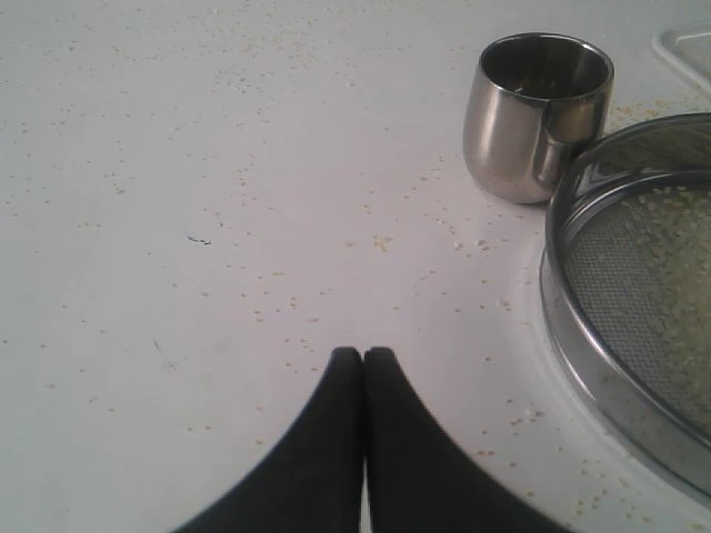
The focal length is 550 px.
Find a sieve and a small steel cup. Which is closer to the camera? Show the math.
Sieve: pixel (626, 267), depth ≈ 29.1 cm
Small steel cup: pixel (541, 88), depth ≈ 32.3 cm
Compare the depths: 29.1 < 32.3
Answer: sieve
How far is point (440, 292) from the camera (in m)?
0.290
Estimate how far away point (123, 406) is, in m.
0.254
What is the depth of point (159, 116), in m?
0.421
